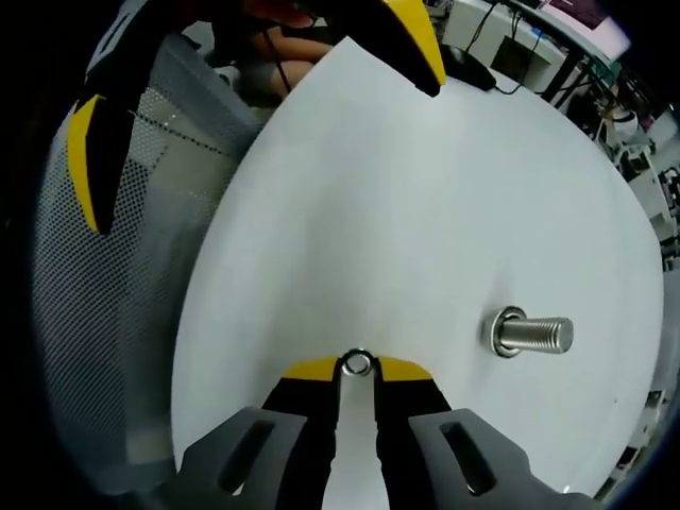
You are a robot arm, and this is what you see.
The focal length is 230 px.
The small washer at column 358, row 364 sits 127 millimetres from the camera.
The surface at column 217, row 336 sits 133 millimetres from the camera.
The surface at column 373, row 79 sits 189 millimetres from the camera.
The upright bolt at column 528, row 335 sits 88 millimetres from the camera.
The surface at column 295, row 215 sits 151 millimetres from the camera.
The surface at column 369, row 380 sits 126 millimetres from the camera.
